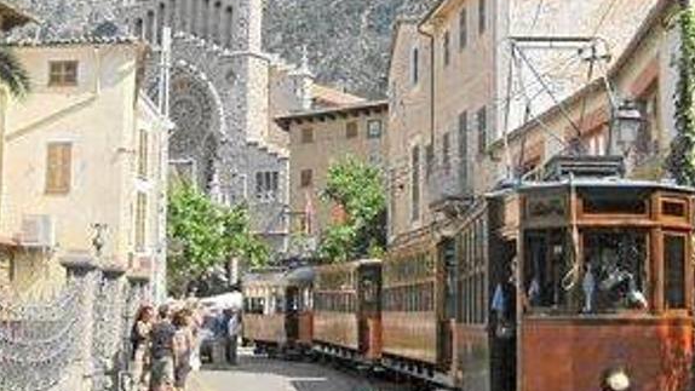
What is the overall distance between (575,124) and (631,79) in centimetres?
308

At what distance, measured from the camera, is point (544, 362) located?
14.9 meters

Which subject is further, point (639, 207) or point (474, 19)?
point (474, 19)

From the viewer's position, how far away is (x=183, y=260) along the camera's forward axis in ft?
260

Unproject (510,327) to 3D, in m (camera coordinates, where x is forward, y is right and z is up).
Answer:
(15.52, 1.72, -1.39)

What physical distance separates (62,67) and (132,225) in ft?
20.3

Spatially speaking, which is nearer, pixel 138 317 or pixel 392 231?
pixel 138 317

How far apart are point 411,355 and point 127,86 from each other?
2247 centimetres

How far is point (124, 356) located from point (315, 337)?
56.7 feet

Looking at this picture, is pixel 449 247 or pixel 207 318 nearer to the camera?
pixel 449 247

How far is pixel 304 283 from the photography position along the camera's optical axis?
46.0 m

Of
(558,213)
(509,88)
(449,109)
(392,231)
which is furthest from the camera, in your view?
(392,231)

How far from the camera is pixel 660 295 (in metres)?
14.9

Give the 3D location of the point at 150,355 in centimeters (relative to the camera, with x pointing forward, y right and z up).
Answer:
(2508, -333, -271)

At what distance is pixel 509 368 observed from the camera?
15701 millimetres

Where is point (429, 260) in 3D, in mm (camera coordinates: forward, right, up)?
(23851, 1324, -1058)

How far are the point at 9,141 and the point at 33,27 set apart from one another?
8502 millimetres

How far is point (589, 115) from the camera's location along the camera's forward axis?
1189 inches

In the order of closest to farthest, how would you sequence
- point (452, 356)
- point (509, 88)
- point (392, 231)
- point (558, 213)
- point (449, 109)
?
point (558, 213)
point (452, 356)
point (509, 88)
point (449, 109)
point (392, 231)

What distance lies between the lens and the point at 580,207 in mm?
14878

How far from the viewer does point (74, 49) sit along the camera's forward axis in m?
47.0

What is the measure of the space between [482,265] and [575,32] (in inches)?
887

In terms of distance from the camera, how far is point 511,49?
35.8 meters
